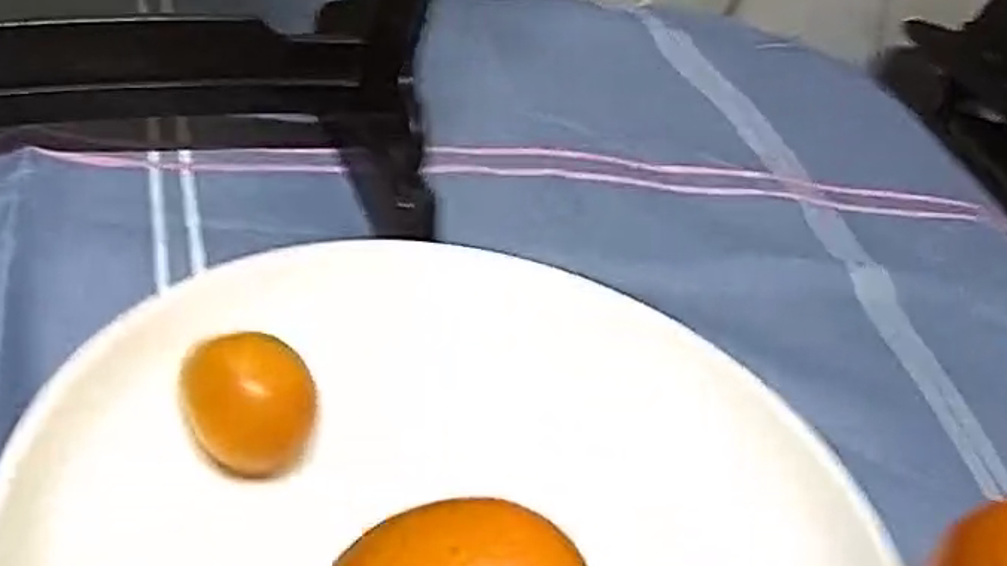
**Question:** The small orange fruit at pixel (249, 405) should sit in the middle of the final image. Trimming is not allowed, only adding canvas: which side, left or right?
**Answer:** left

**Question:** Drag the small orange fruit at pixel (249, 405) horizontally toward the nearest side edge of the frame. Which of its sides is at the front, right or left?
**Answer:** left

